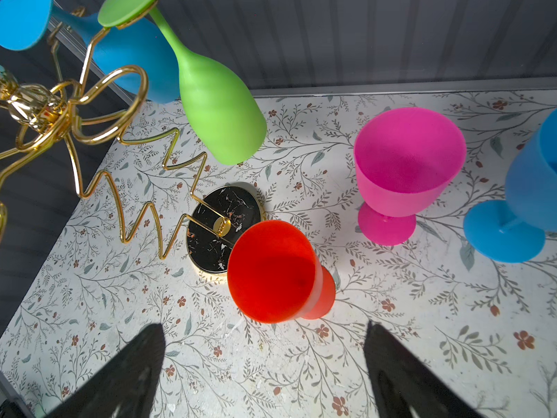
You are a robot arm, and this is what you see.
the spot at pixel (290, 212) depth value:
404 millimetres
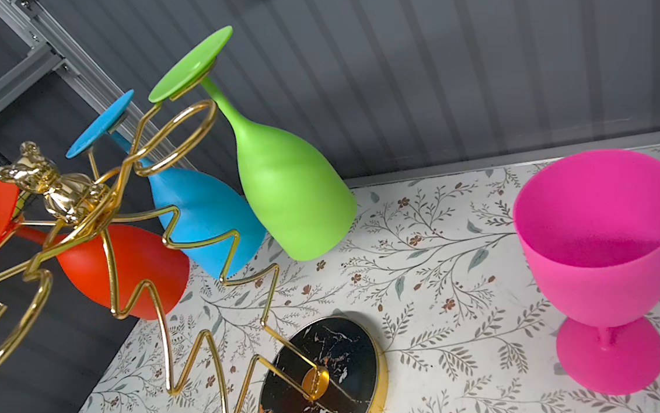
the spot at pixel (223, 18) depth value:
575 millimetres
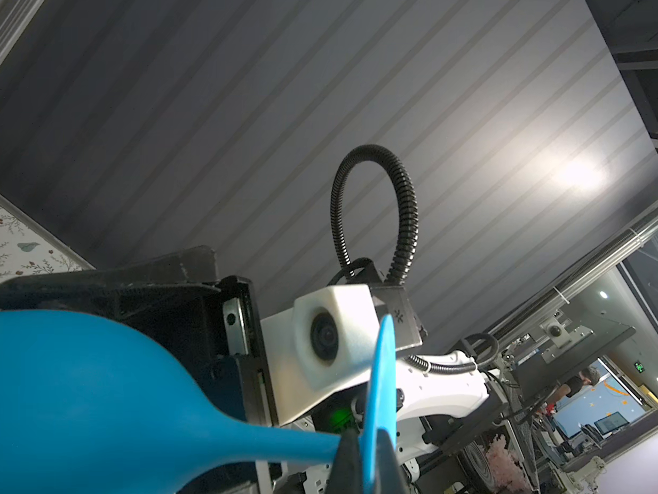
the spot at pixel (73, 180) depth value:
698 millimetres
